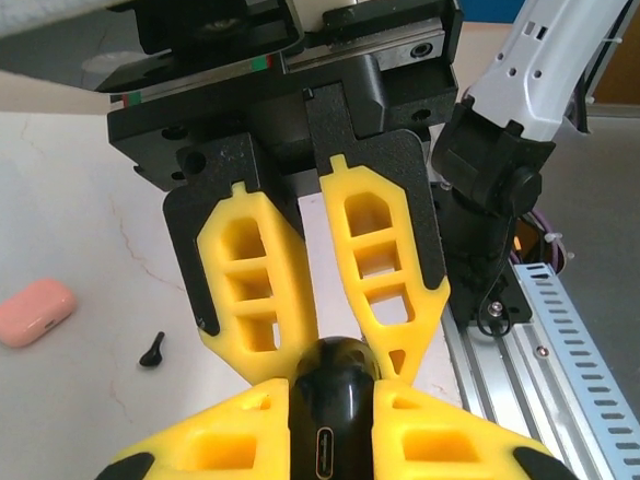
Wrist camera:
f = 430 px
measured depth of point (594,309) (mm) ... 401
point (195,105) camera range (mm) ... 106
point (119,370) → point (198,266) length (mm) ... 273
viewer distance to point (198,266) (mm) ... 108
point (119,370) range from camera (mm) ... 332
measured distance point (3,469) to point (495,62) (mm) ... 443
